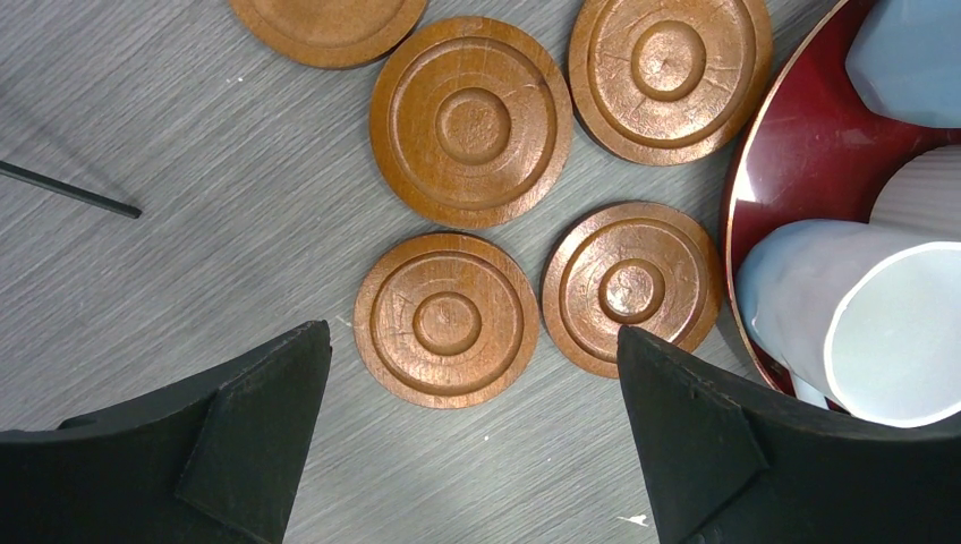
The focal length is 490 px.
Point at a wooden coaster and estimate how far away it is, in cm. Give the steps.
Location: (472, 119)
Edge pixels: (371, 122), (571, 122)
Span in pixels = 571 - 371 = 200 px
True span ≈ 10.7 cm
Distance from the camera = focal length × true span / span in pixels = 490 × 10.7 / 200 = 26.2 cm
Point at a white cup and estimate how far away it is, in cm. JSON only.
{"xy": [849, 286], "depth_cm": 20.9}
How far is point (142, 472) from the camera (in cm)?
6.7
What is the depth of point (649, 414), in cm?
12.0
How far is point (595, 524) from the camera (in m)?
0.344
